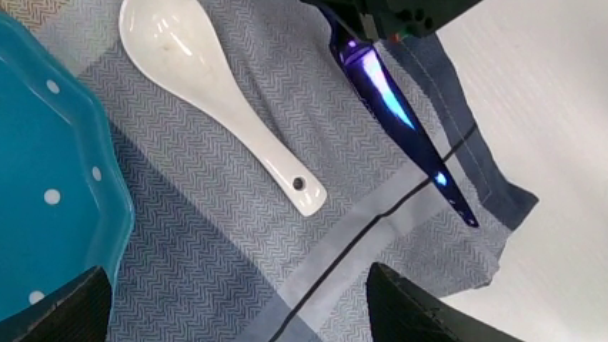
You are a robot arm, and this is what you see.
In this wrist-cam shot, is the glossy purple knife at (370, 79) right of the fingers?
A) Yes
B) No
A
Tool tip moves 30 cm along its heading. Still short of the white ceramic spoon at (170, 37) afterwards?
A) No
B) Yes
A
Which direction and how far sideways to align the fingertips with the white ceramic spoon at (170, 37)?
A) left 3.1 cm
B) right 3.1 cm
A
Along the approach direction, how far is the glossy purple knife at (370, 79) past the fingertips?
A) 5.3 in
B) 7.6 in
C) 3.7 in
A
